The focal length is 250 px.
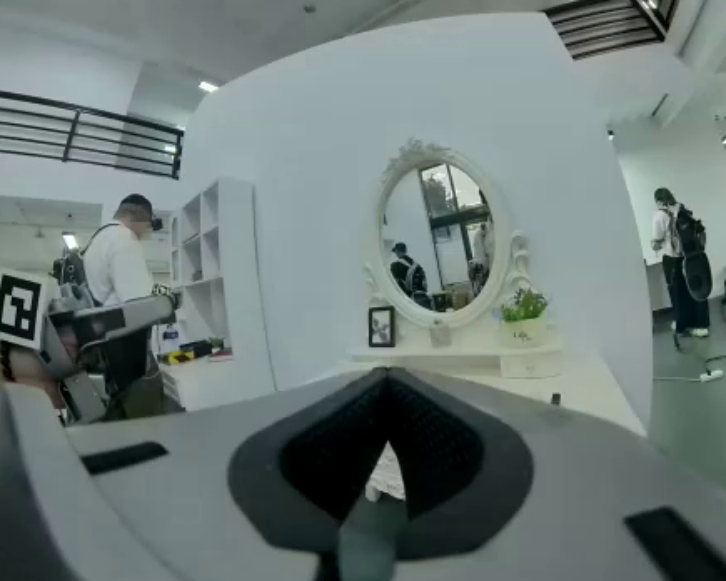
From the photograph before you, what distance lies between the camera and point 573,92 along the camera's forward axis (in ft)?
1.741

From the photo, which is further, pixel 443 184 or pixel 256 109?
pixel 256 109

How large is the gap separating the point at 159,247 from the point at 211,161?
1620 mm

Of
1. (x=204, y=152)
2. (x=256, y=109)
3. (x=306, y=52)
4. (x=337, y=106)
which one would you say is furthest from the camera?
(x=204, y=152)

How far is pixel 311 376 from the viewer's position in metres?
1.438

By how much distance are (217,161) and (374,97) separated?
1850 millimetres

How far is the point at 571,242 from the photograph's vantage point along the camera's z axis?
63.0cm

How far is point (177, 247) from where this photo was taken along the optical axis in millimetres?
1883

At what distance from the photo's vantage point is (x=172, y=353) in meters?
1.496

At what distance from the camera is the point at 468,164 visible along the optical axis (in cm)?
75.8

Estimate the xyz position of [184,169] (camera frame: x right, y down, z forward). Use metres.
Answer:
(-2.396, -1.491, 2.739)

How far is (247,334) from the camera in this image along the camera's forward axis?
1.578 m

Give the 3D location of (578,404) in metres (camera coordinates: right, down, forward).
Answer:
(0.475, 0.281, 0.443)

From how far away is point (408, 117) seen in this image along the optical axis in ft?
2.939

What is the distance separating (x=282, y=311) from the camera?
1536mm

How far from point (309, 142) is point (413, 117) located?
66.8cm

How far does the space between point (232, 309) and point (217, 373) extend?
15.26 inches

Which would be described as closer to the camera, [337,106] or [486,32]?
[486,32]

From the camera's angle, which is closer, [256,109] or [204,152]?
[256,109]

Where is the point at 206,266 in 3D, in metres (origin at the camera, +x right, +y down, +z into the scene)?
(-1.086, -0.139, 1.615)

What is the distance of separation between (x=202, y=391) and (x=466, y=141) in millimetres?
1799

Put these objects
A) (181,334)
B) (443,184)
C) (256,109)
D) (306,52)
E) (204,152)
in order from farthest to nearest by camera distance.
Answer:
(204,152)
(181,334)
(256,109)
(306,52)
(443,184)

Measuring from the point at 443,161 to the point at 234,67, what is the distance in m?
4.944
